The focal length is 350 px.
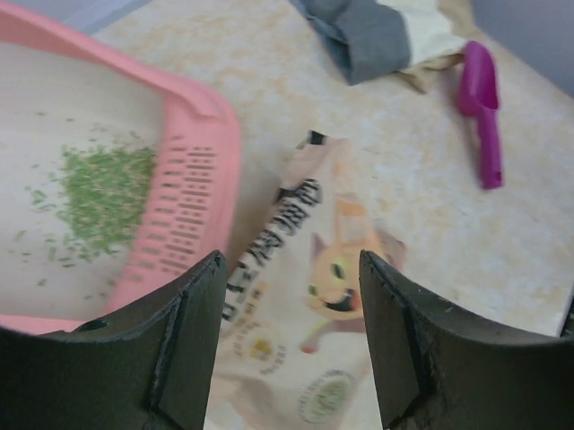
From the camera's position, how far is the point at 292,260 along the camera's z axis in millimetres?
266

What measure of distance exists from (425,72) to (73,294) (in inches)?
21.11

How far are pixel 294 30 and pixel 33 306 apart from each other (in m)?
0.480

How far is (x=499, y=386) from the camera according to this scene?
0.053 metres

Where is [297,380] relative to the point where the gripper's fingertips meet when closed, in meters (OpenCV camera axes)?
(0.003, 0.104, 0.111)

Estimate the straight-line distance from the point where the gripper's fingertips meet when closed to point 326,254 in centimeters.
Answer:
12.7

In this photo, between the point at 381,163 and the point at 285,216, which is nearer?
the point at 285,216

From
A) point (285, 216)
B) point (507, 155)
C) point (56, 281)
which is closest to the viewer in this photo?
point (285, 216)

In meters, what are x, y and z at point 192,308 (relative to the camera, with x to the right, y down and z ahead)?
(-0.028, 0.026, 0.099)

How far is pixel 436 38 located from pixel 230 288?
0.493 m

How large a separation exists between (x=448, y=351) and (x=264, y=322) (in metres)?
0.216

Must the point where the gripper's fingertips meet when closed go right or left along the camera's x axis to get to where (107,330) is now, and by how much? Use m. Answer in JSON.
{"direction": "left", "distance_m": 0.038}

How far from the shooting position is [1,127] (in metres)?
0.375

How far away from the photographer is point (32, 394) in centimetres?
4.5

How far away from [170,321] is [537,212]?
1.866ft

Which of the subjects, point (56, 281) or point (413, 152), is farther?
point (413, 152)

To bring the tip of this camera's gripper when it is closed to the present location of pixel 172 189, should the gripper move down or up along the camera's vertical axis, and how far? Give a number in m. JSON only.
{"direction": "up", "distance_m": 0.042}

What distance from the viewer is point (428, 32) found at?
1.684 feet

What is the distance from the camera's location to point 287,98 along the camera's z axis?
1.557 ft

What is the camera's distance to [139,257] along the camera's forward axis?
0.923 feet

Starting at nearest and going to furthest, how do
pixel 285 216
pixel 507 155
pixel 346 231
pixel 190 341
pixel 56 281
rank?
pixel 190 341 → pixel 285 216 → pixel 346 231 → pixel 56 281 → pixel 507 155

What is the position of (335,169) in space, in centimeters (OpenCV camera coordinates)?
(4.0, -4.2, 31.8)

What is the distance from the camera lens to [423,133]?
19.93 inches

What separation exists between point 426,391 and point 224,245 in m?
0.247

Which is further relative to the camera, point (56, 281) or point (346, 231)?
point (56, 281)

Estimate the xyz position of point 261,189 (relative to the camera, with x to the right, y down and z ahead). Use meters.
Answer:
(-0.036, -0.031, 0.419)

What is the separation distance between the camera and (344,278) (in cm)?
27.6
